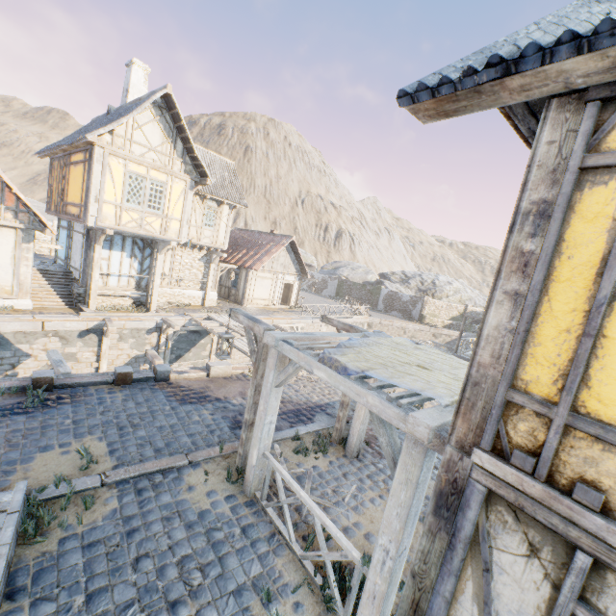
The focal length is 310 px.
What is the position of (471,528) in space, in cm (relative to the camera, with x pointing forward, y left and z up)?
(254, -135, -183)

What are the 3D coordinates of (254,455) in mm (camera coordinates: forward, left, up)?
(5465, 948, -2621)

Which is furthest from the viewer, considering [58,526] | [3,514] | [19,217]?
[19,217]

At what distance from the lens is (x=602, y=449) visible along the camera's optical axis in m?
2.04

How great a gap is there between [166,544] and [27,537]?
174 cm

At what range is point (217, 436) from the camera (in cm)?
709

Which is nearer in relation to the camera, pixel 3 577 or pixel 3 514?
pixel 3 577

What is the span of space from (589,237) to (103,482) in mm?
7026

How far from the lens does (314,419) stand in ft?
28.9

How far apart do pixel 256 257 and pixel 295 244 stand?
3355mm

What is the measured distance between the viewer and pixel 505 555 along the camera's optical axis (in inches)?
93.7

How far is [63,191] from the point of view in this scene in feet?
48.5

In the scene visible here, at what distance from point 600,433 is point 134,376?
31.7 ft

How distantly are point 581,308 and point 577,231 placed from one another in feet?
1.81

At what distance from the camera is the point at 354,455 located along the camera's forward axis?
7324 mm

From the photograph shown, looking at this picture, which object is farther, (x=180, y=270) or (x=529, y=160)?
(x=180, y=270)

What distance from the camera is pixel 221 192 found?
1934 centimetres

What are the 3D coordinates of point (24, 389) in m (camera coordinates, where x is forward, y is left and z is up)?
(7.25, 6.67, -1.91)

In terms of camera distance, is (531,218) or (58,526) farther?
(58,526)

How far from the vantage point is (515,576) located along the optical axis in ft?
7.63

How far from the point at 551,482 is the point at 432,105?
10.2 ft

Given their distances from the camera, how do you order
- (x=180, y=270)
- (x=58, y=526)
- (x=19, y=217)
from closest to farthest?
(x=58, y=526) < (x=19, y=217) < (x=180, y=270)

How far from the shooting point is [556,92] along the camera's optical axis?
7.18ft
